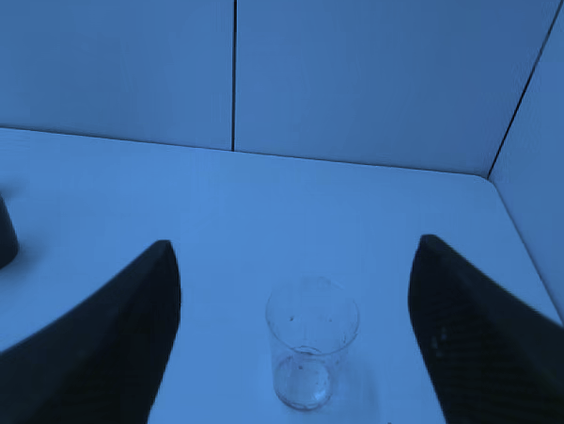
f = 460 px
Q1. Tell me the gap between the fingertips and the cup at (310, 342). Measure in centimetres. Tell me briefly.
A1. Close to 32.9 cm.

